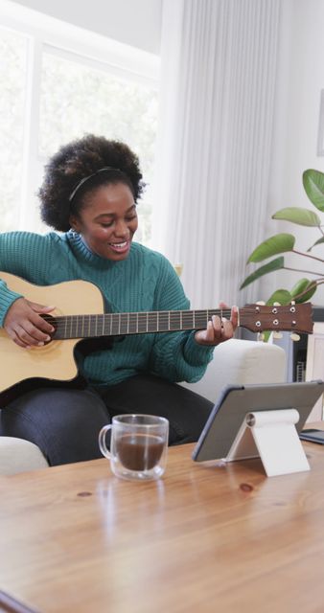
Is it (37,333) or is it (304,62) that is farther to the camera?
(304,62)

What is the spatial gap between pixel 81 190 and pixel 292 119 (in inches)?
98.1

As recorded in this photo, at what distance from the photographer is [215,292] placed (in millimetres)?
3830

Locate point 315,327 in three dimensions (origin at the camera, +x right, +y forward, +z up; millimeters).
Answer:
(714, 3518, -96)

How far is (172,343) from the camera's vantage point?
1.93 meters

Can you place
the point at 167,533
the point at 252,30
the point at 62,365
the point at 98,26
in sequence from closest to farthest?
1. the point at 167,533
2. the point at 62,365
3. the point at 98,26
4. the point at 252,30

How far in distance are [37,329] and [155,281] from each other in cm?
39

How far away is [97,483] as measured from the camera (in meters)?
1.07

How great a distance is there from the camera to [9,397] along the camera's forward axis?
5.80ft

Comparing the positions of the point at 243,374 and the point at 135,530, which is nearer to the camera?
the point at 135,530

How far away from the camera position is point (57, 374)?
5.77 ft

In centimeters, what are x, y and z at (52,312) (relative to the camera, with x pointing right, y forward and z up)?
(-27, 187, -2)

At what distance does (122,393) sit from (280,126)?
106 inches

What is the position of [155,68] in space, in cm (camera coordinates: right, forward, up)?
(-3, 374, 117)

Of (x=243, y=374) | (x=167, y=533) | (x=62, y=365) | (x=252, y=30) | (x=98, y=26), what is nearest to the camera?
(x=167, y=533)

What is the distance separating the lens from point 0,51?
3.20m

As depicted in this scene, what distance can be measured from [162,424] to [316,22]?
355 cm

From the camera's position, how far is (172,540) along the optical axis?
858mm

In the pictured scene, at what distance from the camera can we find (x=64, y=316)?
1849 millimetres

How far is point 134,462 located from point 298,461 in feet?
0.96

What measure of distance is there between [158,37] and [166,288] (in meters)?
1.88

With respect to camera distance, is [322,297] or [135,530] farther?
[322,297]

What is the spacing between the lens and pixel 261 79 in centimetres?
399
